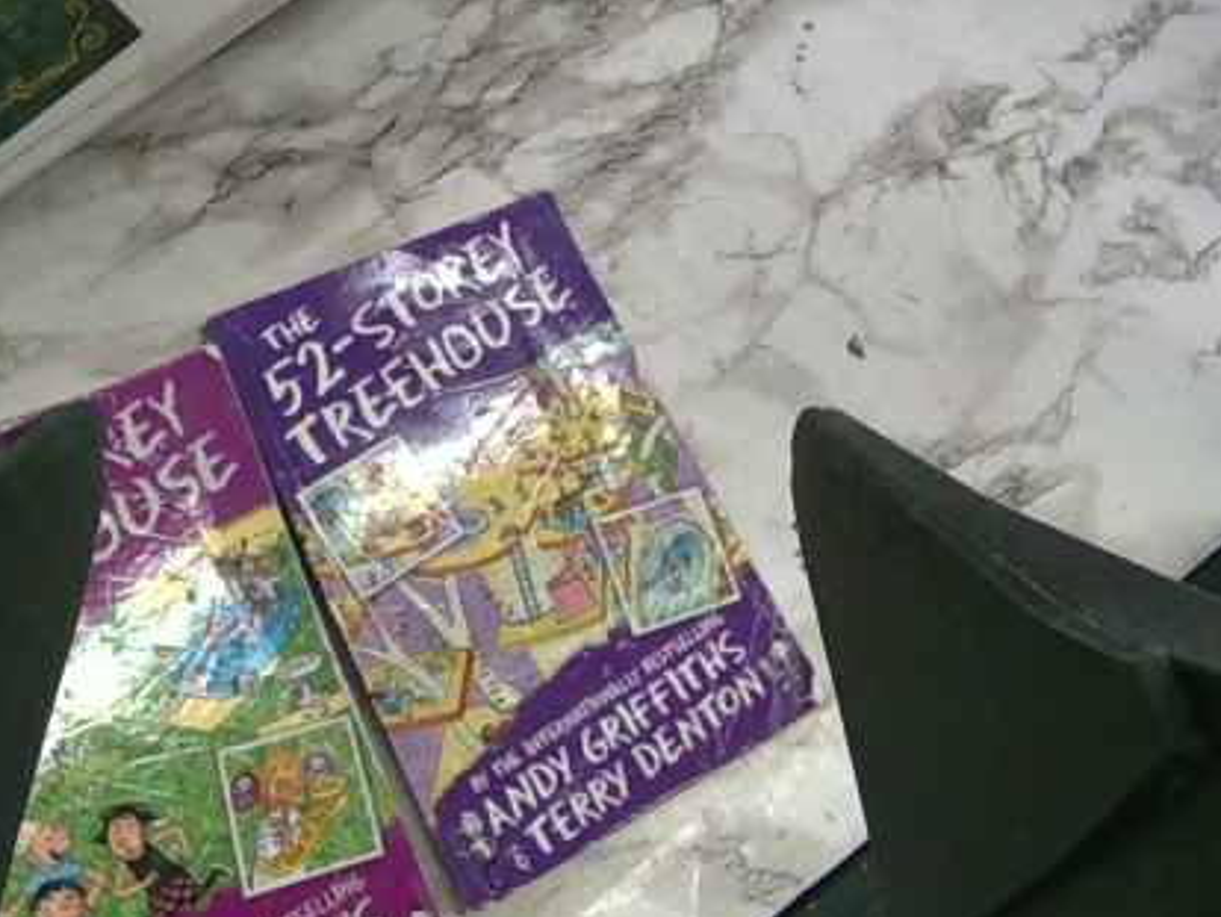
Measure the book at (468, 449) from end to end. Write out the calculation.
Physical size ≈ 19.4 cm
Edges: (372, 257), (646, 805)
Size in pixels = √((646 - 372)² + (805 - 257)²) = 613 px
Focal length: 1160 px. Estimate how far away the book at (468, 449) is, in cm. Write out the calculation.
Distance from the camera = focal length × physical size / size in pixels = 1160 × 19.4 / 613 = 36.7 cm
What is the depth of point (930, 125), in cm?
51.3
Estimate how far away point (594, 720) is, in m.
0.350
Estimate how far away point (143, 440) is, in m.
0.346
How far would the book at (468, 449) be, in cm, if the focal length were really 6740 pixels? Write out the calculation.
Distance from the camera = focal length × physical size / size in pixels = 6740 × 19.4 / 613 = 213.3 cm
